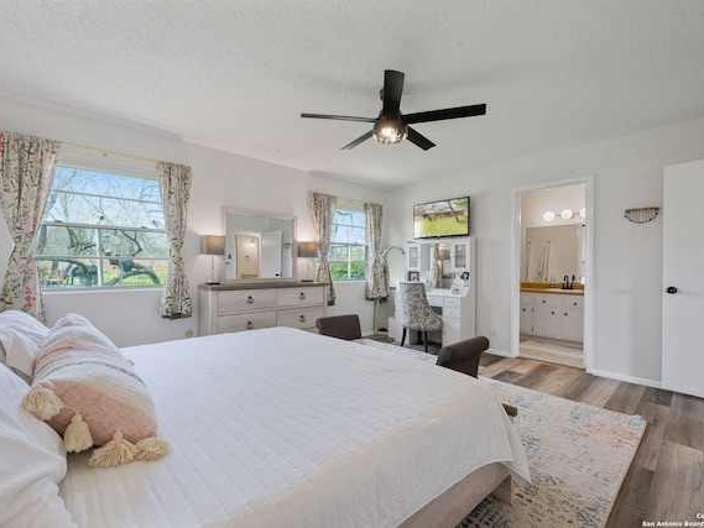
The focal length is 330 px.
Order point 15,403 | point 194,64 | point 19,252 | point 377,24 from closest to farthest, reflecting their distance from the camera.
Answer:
point 15,403 < point 377,24 < point 194,64 < point 19,252

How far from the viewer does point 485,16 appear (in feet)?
6.19

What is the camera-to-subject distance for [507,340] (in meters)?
4.48

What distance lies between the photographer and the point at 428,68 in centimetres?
236

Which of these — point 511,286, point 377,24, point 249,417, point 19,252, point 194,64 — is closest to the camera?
point 249,417

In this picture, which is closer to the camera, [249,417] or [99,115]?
[249,417]

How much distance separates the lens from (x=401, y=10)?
185 centimetres

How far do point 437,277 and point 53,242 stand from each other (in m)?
4.69

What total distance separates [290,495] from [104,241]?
3.52 metres

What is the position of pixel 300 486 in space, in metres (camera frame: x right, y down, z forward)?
(-0.14, 0.58, 0.87)

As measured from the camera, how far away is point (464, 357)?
215 cm

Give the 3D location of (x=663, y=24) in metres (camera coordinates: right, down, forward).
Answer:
(1.79, -1.38, 1.92)

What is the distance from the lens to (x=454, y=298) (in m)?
4.65

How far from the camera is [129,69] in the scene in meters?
2.40

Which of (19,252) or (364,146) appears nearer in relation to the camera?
(19,252)

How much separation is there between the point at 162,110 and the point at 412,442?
3381mm

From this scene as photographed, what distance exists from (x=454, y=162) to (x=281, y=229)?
8.30 feet

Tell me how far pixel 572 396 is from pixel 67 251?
4.93m

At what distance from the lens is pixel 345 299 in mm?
5430

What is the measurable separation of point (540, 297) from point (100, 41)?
5.96 metres

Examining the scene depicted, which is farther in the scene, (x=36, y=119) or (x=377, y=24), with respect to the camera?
(x=36, y=119)

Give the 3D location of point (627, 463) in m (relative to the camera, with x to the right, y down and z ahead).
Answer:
(1.67, 1.21, 2.03)

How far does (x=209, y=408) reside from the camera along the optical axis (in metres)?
1.30
